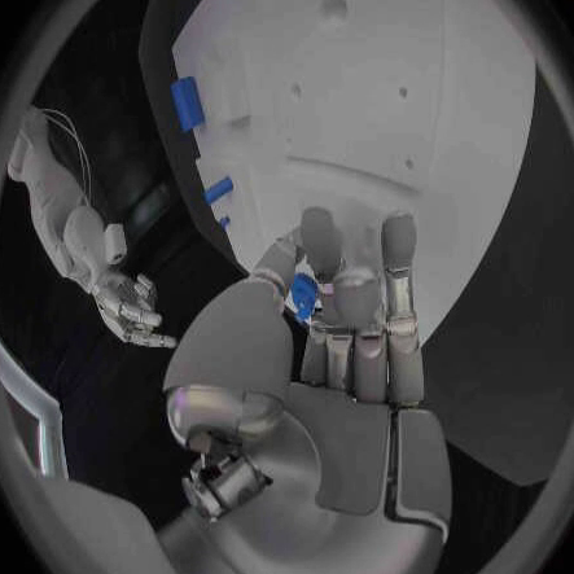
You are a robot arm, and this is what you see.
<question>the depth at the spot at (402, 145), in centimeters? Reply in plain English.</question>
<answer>Along the camera's viewing axis, the spot at (402, 145) is 7.2 centimeters out.</answer>
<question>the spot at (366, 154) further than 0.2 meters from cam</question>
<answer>No.</answer>
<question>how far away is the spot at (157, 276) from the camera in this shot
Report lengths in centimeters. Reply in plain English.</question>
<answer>Seen from the camera, the spot at (157, 276) lies at a depth of 107.1 centimeters.</answer>
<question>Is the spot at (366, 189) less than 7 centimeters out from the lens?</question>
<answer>No.</answer>
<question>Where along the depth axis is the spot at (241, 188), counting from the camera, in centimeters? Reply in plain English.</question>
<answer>The spot at (241, 188) is at a depth of 19.5 centimeters.</answer>
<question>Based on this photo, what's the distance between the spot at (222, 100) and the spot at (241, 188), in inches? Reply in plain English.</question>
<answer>The distance of the spot at (222, 100) from the spot at (241, 188) is about 3.4 inches.</answer>
